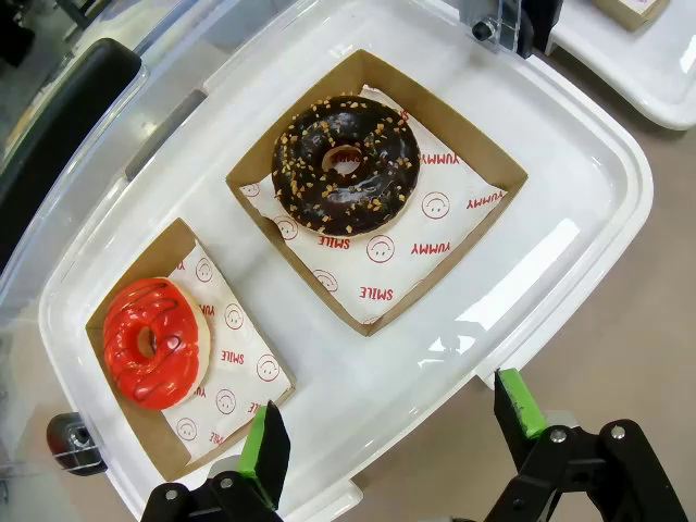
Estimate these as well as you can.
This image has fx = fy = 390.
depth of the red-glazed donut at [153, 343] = 252mm.
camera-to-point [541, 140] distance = 228mm.
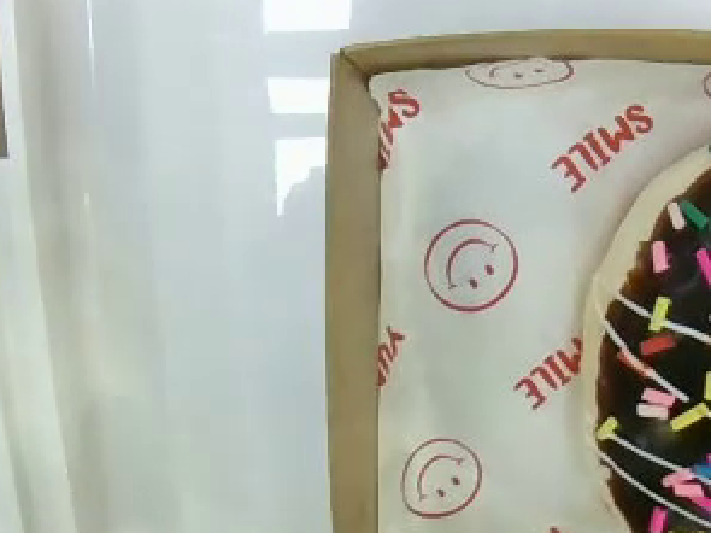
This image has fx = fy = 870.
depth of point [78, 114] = 158mm.
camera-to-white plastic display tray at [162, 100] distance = 160mm.
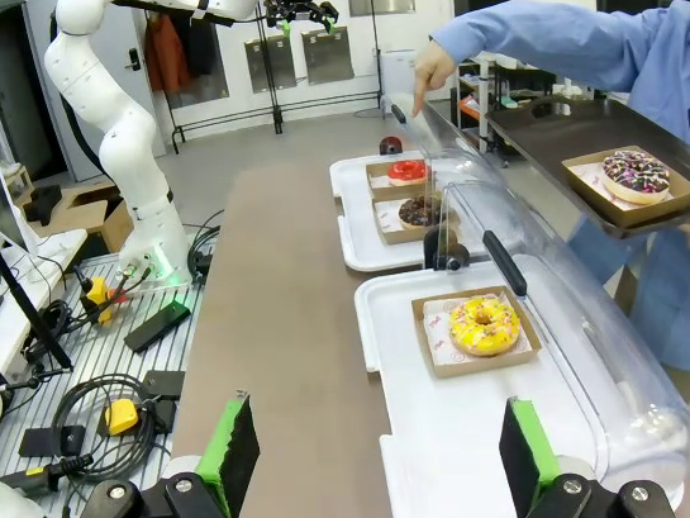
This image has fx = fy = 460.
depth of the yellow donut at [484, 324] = 582mm.
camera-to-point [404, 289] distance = 681mm.
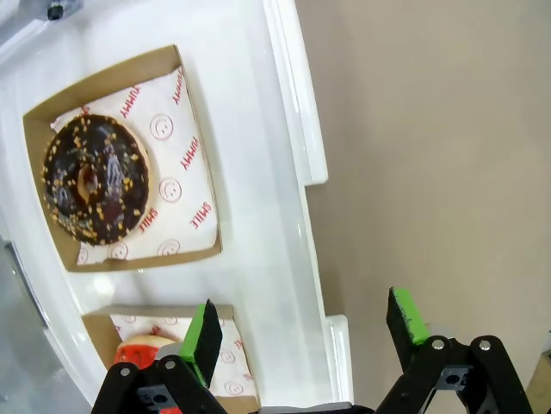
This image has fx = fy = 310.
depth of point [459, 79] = 182mm.
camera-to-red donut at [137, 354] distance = 225mm.
